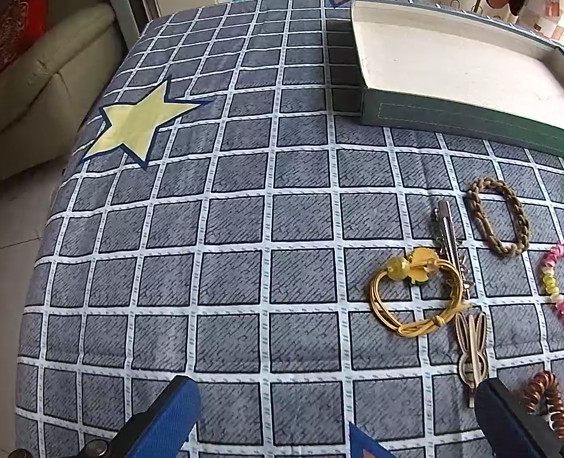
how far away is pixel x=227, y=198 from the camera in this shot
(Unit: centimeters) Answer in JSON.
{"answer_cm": 21.9}

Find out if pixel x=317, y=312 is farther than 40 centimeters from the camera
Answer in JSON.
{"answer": false}

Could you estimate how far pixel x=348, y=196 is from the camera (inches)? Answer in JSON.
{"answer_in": 8.3}

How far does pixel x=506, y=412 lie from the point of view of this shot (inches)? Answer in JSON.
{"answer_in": 2.6}

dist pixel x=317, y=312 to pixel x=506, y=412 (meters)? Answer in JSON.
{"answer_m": 0.117}

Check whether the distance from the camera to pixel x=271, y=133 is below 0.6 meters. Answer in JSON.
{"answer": true}

